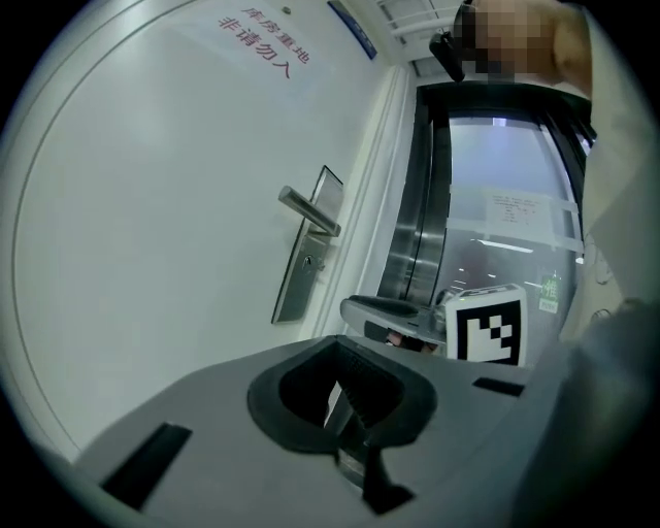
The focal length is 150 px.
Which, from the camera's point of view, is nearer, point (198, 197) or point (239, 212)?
point (198, 197)

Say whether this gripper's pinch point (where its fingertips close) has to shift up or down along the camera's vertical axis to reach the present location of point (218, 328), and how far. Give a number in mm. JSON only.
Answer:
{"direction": "down", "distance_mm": 48}

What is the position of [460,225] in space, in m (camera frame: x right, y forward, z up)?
(0.551, 0.546, 0.161)

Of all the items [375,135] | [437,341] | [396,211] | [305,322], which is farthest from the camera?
[396,211]

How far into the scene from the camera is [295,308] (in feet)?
1.00

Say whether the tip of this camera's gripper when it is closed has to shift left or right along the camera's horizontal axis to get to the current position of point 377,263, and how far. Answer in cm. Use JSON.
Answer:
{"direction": "right", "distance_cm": 14.7}

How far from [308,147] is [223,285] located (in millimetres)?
283

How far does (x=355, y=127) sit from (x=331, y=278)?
1.320 ft

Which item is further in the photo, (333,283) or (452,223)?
(452,223)

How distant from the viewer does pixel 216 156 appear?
0.15 meters

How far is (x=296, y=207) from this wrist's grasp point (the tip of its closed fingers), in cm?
16.3

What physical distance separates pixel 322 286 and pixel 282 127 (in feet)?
1.03

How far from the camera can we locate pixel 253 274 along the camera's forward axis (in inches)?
9.17

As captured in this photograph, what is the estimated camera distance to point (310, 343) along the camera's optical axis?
0.09 m

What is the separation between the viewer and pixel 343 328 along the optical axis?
1.231 ft

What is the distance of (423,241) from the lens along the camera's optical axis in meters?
0.61

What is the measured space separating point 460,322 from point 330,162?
35.2 centimetres

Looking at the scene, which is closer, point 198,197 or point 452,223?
point 198,197

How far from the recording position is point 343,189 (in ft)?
1.15

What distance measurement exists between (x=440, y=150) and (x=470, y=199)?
0.35 m

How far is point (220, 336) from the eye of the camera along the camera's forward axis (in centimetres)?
20.1

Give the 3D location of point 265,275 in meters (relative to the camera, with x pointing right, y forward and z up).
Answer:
(-0.112, 0.250, -0.022)

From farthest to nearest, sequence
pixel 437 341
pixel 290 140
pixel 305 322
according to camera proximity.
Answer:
pixel 305 322, pixel 290 140, pixel 437 341

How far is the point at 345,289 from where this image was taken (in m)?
0.36

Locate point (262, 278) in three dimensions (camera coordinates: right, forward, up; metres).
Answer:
(-0.116, 0.246, -0.027)

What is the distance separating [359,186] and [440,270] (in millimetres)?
486

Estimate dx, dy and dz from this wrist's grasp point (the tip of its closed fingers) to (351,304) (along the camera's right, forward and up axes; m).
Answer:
(0.015, 0.073, 0.003)
